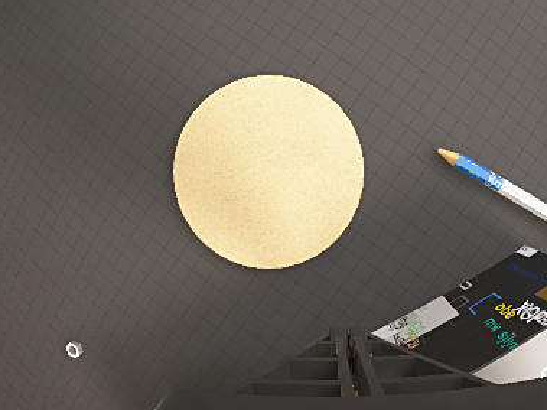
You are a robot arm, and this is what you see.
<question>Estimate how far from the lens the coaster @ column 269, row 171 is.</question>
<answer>About 0.217m</answer>
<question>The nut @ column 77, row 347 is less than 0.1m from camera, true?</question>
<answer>No</answer>
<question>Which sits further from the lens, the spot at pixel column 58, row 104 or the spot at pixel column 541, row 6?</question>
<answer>The spot at pixel column 58, row 104</answer>
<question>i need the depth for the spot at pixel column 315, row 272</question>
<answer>About 0.221m</answer>
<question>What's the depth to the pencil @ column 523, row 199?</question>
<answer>About 0.194m</answer>
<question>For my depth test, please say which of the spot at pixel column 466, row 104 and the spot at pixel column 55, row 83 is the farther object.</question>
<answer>The spot at pixel column 55, row 83</answer>
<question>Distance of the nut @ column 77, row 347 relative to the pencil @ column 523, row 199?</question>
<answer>About 0.284m</answer>
